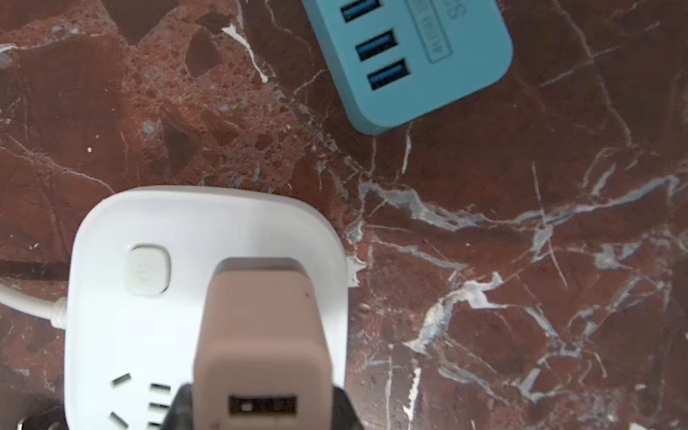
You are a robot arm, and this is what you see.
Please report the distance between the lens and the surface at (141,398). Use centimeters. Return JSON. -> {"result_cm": 14.0}
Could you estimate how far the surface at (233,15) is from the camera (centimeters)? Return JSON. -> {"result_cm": 15.5}
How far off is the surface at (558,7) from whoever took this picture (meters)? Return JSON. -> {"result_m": 0.166}
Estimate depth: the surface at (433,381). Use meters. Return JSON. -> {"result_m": 0.179}
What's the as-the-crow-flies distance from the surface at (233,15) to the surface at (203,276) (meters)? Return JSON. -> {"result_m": 0.096}
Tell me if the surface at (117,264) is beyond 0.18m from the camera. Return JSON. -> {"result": false}
